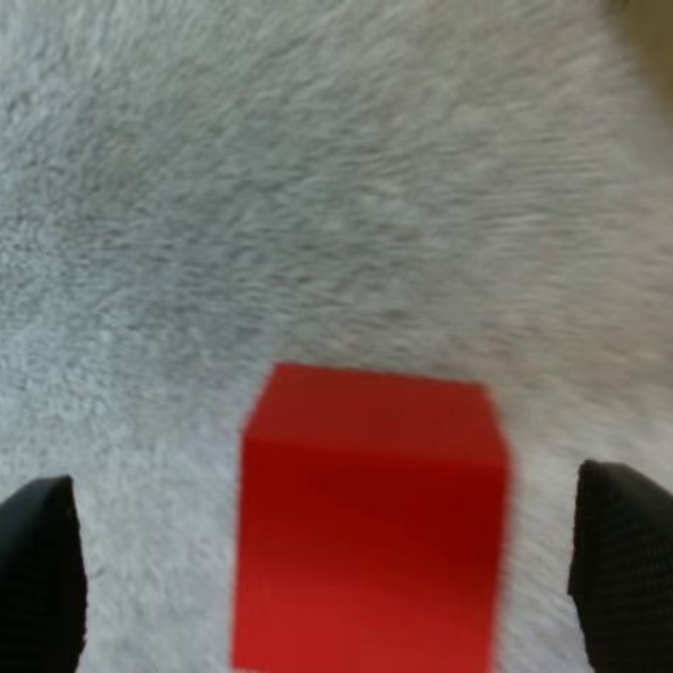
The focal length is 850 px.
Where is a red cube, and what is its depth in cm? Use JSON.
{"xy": [366, 512], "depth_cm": 12.3}
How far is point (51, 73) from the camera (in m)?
0.156
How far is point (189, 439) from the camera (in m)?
0.166
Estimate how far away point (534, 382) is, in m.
0.158
